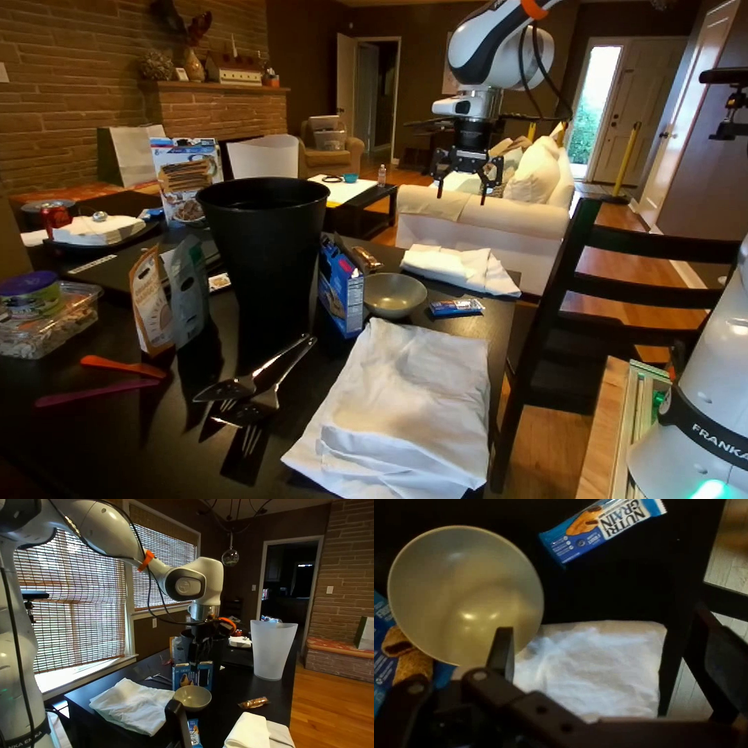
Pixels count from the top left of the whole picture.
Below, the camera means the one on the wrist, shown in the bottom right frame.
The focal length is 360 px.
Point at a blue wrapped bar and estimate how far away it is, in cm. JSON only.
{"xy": [603, 518], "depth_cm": 39.1}
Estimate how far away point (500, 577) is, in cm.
40.9
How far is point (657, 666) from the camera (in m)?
0.447
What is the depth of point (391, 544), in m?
0.417
